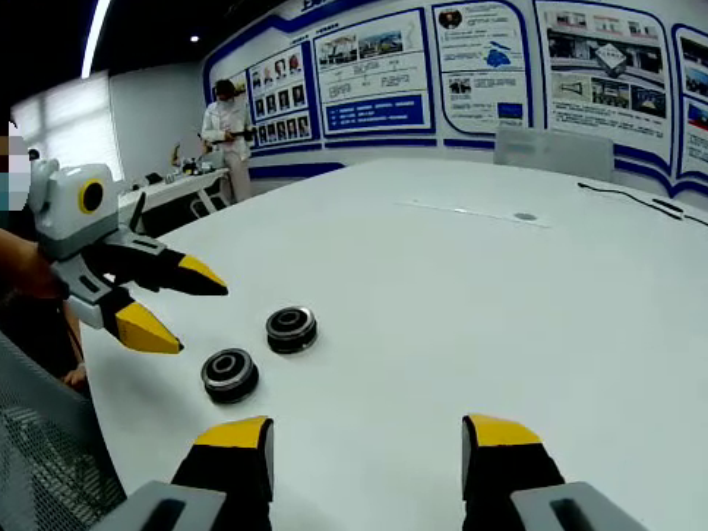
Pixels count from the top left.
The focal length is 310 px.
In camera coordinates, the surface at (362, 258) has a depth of 38.9 centimeters.
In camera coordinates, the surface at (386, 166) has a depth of 104.2 centimeters.
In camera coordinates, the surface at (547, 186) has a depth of 67.7 centimeters.
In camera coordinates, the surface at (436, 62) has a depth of 186.1 centimeters.
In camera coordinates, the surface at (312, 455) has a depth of 15.3 centimeters.
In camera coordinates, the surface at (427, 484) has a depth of 12.7 centimeters.
